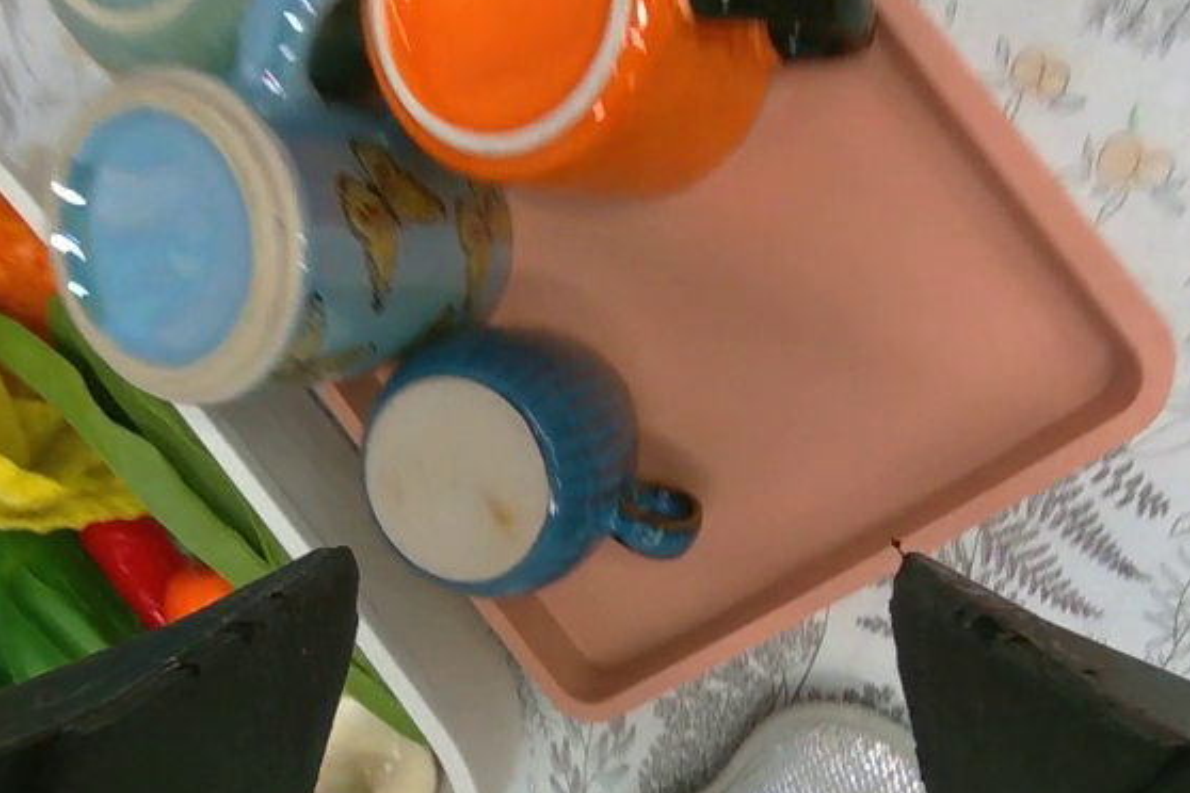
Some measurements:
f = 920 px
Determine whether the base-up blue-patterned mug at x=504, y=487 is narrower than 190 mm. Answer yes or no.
Yes.
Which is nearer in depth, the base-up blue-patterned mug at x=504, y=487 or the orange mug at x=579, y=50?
Comparing how far the base-up blue-patterned mug at x=504, y=487 and the orange mug at x=579, y=50 are from the camera, the nearer is the orange mug.
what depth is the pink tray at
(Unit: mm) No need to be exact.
Looking through the camera, the pink tray is about 280 mm away.
